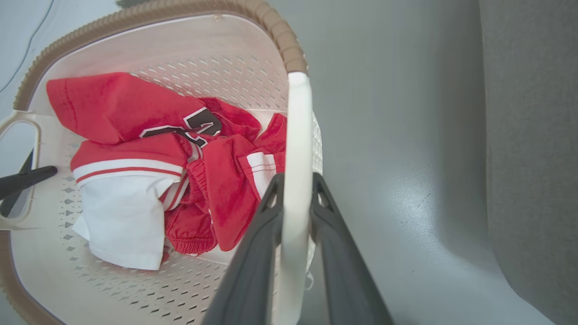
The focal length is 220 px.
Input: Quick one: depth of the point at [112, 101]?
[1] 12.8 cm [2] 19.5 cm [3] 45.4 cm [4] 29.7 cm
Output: [2] 19.5 cm
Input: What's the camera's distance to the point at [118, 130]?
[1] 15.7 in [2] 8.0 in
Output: [2] 8.0 in
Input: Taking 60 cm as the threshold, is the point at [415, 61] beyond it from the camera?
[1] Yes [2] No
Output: [2] No
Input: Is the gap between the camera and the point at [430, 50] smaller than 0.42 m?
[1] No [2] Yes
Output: [2] Yes
